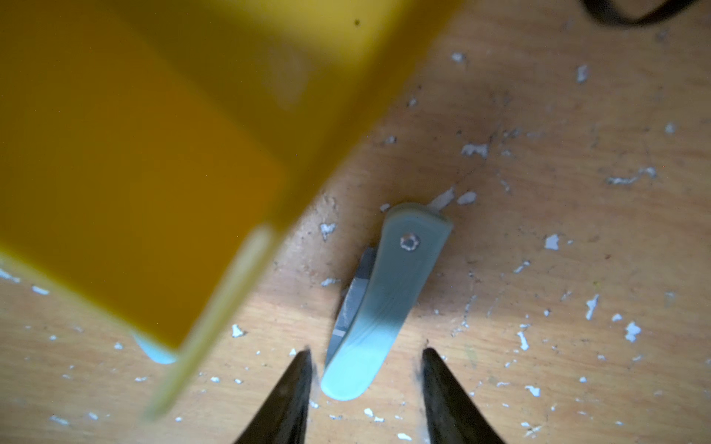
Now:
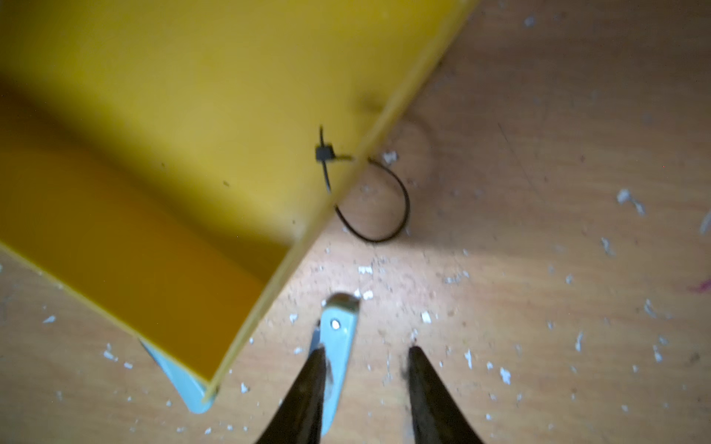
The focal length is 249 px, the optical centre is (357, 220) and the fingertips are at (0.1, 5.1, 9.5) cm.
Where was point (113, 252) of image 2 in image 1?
out of view
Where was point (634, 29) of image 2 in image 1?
out of view
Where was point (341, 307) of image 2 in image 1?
[422, 214]
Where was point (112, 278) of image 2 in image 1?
out of view
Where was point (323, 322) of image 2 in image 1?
[386, 239]
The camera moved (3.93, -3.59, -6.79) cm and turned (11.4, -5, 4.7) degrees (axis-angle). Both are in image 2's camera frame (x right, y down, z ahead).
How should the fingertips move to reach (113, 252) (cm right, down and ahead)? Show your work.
Same point in image 1: out of view, so can't triangulate
Depth ≈ 11.5 cm
Right of the camera = (x - centre x) * depth / focal length = (113 - 357) * 11.5 / 249 = -11.3 cm
Down from the camera = (y - centre y) * depth / focal length = (252 - 220) * 11.5 / 249 = 1.5 cm
From the fingertips = (right, down, depth) - fingertips = (-11.3, 1.5, 11.5) - (0.1, 5.1, 9.5) = (-11.4, -3.6, 2.0) cm
Is that point where the fingertips would close? no
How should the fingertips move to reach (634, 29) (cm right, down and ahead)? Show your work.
Same point in image 1: out of view, so can't triangulate
Depth ≈ 10.9 cm
Right of the camera ≈ 12.1 cm
Down from the camera ≈ -7.8 cm
From the fingertips = (right, down, depth) - fingertips = (12.1, -7.8, 10.9) - (0.1, 5.1, 9.5) = (12.0, -12.9, 1.4) cm
Is that point where the fingertips would close? no
